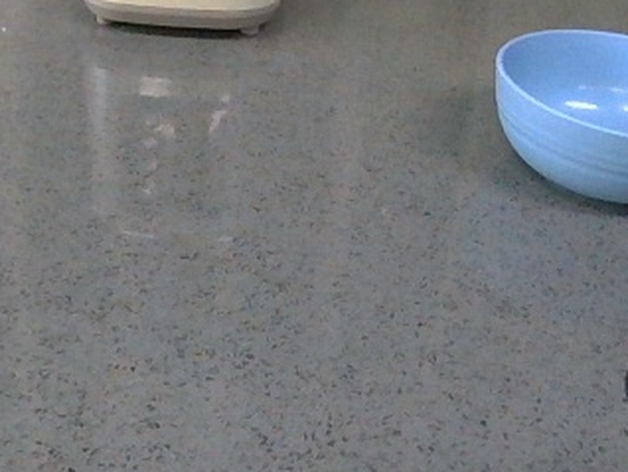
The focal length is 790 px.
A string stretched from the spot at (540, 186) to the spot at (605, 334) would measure 11.5 cm.
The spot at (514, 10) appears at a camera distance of 67.5 cm.
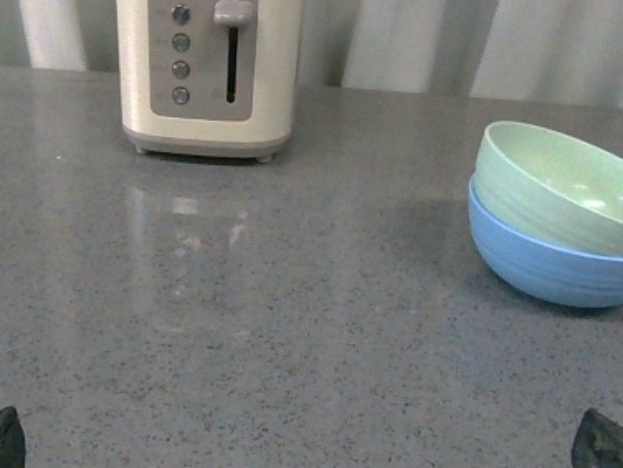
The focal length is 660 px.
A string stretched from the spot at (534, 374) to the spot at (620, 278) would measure 7.5 cm.
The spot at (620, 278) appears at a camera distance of 38.0 cm.
